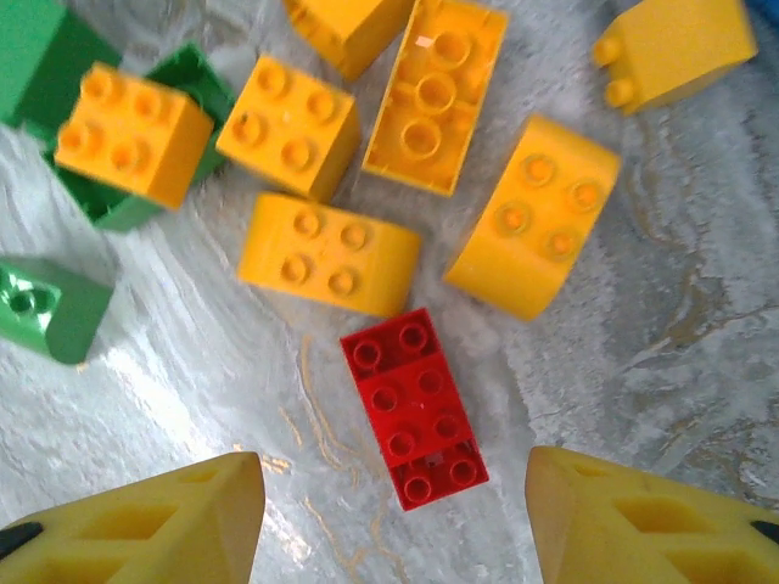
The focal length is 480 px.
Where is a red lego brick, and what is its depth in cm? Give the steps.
Location: (377, 349)
Endpoints: (347, 361), (432, 328)
Size in pixels = √((432 - 347)² + (361 - 328)²) = 91 px
True size ≈ 3.1 cm
Depth = focal length × true size / size in pixels = 480 × 3.1 / 91 = 16.4 cm
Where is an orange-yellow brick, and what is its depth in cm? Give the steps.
Location: (515, 262)
Endpoints: (491, 302), (580, 136)
Size in pixels = √((580 - 491)² + (302 - 136)²) = 188 px
True size ≈ 5.8 cm
Depth = focal length × true size / size in pixels = 480 × 5.8 / 188 = 14.8 cm
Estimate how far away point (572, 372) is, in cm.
18.0
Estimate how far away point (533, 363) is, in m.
0.180
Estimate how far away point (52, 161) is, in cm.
15.8
